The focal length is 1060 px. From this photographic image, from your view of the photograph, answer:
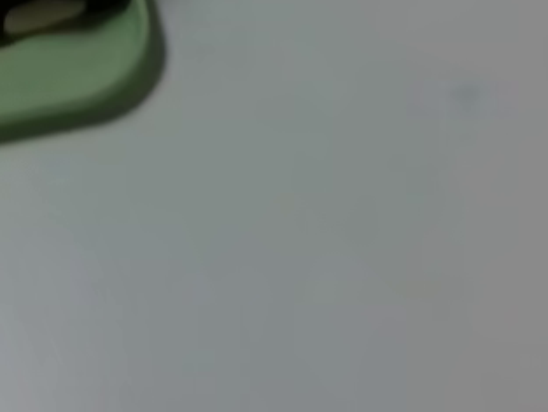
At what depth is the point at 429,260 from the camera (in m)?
0.39

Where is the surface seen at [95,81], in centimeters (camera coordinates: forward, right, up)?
(40.4, -6.9, 4.8)

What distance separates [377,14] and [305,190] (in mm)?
83

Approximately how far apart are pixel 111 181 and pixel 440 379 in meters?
0.14

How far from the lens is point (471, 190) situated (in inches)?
15.67

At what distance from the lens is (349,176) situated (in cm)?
39.8

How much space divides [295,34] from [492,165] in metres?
0.09

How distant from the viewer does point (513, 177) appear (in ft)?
1.31

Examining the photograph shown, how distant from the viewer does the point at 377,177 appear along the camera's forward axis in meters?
0.40

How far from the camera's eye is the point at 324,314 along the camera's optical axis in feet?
1.23

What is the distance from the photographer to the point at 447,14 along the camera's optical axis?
42.9 cm

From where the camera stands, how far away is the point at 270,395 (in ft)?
1.19

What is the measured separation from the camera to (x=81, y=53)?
409mm

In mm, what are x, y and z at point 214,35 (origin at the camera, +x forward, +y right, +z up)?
(420, -23, 68)

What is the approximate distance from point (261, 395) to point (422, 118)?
12.3cm

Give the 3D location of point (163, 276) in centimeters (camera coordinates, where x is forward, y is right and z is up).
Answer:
(37.8, -3.9, -2.5)

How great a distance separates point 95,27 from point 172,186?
75 millimetres

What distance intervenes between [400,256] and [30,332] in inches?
5.23
